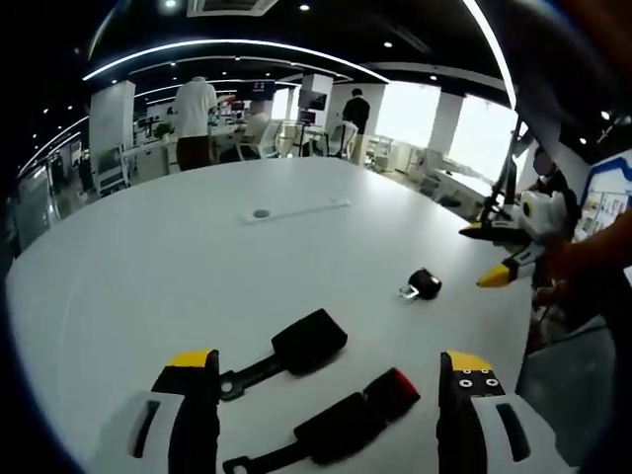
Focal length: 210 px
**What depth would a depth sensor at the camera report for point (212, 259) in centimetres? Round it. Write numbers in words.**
Thirty-three centimetres.

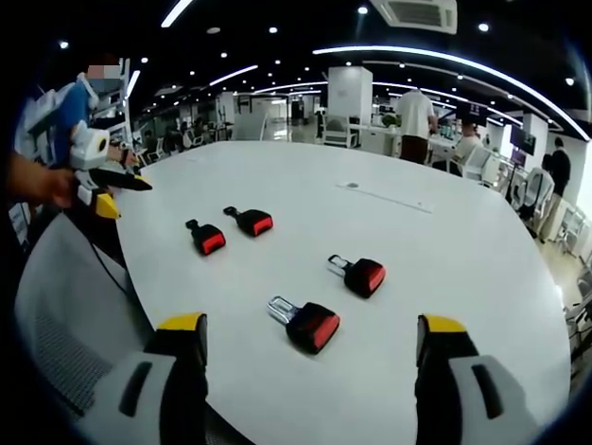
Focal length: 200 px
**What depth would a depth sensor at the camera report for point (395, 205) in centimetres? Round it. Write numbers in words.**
Forty-eight centimetres.

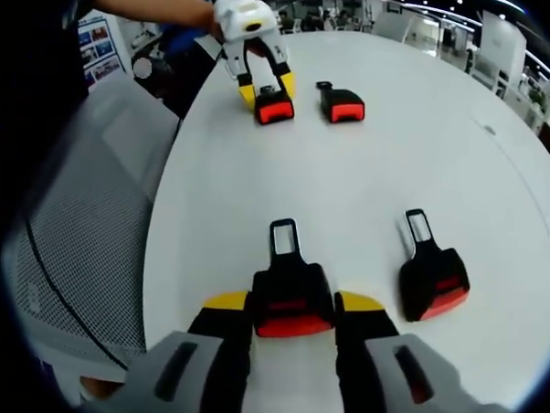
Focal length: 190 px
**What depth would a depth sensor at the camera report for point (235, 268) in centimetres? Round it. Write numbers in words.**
Fifteen centimetres.

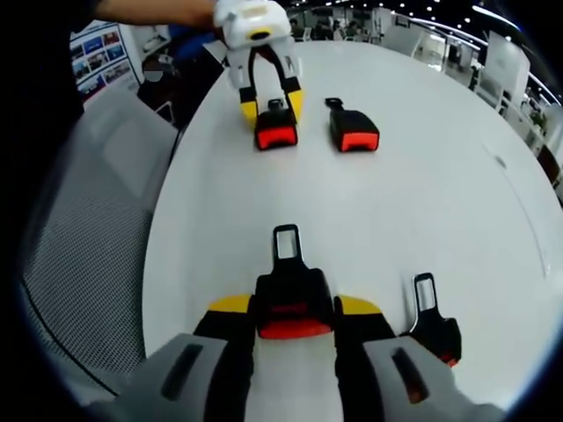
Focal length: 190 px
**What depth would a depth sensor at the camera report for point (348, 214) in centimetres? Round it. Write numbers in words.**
Sixteen centimetres.

